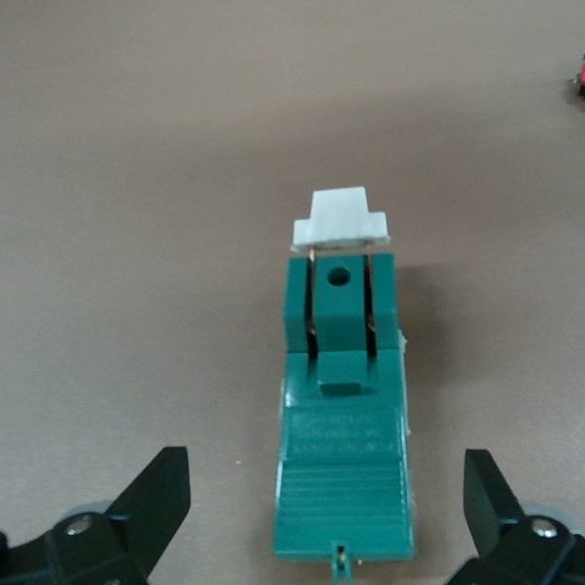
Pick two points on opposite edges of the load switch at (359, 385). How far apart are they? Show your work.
Physical size ≈ 4.5 cm
Endpoints: (282, 385), (406, 385)
Size in pixels = 406 - 282 = 124 px
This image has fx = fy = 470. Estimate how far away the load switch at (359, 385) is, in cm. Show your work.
Distance from the camera = focal length · physical size / size in pixels = 470 · 4.5 / 124 = 17.1 cm
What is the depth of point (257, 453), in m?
0.19
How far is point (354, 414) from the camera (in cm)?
16.4
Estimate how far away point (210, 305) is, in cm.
23.1
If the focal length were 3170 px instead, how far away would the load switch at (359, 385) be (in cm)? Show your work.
Distance from the camera = focal length · physical size / size in pixels = 3170 · 4.5 / 124 = 115.0 cm
